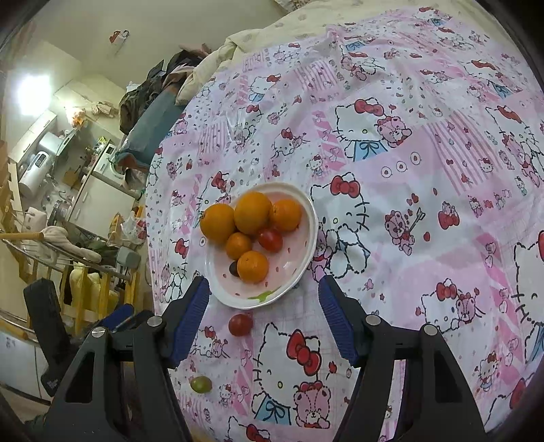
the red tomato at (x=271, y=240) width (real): 0.034 m.
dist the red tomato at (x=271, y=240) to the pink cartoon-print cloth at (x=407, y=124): 0.253 m.
